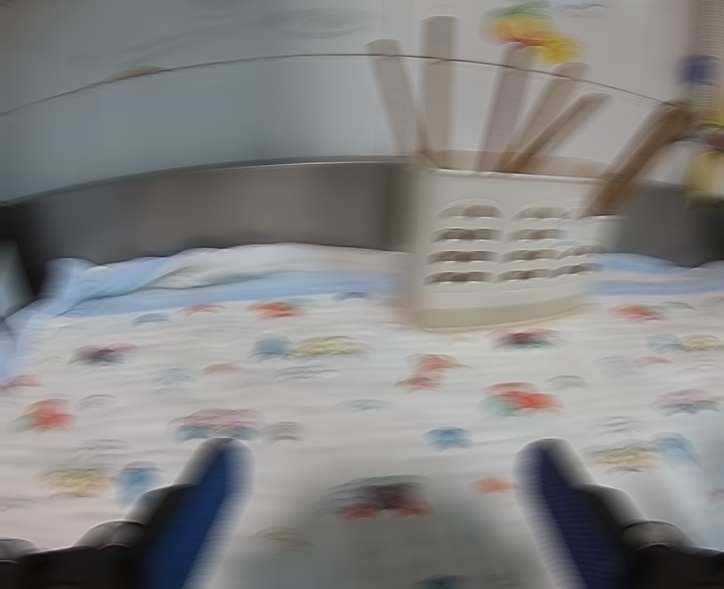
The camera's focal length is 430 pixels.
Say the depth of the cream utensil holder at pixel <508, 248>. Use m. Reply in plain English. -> Relative to the camera, the cream utensil holder at pixel <508, 248> sits at a depth of 0.335 m.
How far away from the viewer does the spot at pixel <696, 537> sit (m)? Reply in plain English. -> Measured from the camera, the spot at pixel <696, 537> is 0.181 m away.
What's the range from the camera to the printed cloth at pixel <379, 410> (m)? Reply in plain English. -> The camera is separated from the printed cloth at pixel <379, 410> by 0.291 m.
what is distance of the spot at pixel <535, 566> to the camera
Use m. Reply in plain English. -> The range from the camera to the spot at pixel <535, 566> is 0.186 m.
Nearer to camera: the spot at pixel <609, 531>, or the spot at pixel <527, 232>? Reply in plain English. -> Out of the spot at pixel <609, 531> and the spot at pixel <527, 232>, closest to the camera is the spot at pixel <609, 531>.
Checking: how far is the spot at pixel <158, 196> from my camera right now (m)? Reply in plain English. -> Looking through the camera, the spot at pixel <158, 196> is about 0.408 m away.
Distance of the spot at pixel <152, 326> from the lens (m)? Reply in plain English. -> The z-distance from the camera to the spot at pixel <152, 326> is 0.368 m.
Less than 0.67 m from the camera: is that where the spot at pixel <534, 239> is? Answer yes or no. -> Yes.
